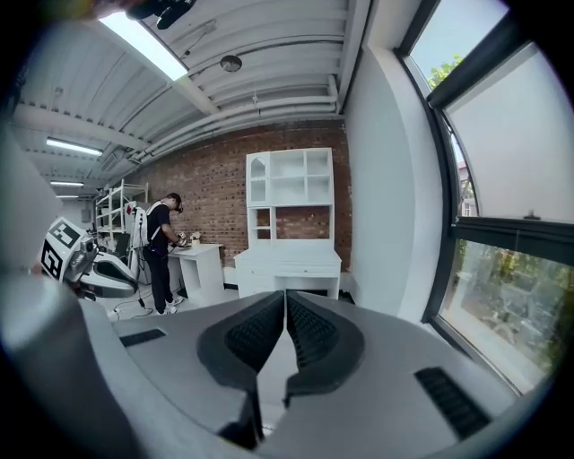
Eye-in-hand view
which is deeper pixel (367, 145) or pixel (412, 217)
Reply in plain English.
The more distant is pixel (367, 145).
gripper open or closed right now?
Closed, fingertips together
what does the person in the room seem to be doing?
Standing and working at a table
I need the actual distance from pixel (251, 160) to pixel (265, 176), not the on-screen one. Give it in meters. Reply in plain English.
Around 0.28 m.
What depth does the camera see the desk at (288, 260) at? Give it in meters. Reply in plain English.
Approximately 1.17 m.
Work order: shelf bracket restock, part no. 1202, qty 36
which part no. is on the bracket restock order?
The part number is 1202.
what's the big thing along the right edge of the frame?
A dark-framed window
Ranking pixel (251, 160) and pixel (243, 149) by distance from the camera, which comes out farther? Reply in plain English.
Probably pixel (243, 149).
